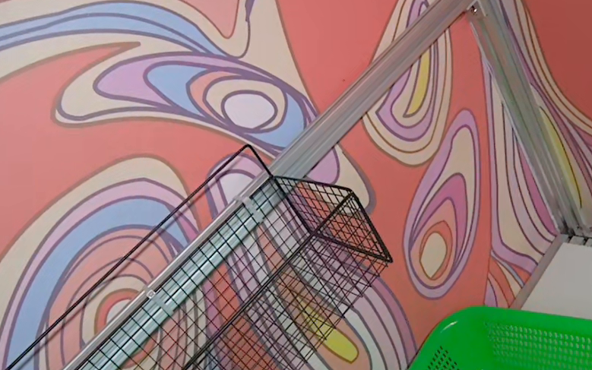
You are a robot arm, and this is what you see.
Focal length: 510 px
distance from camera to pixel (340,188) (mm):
665
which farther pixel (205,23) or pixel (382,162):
pixel (382,162)
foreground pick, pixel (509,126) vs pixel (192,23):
pixel (192,23)
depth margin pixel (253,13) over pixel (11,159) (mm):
101
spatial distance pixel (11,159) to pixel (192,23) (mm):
222
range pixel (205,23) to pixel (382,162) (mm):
286
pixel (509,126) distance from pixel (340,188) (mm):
351
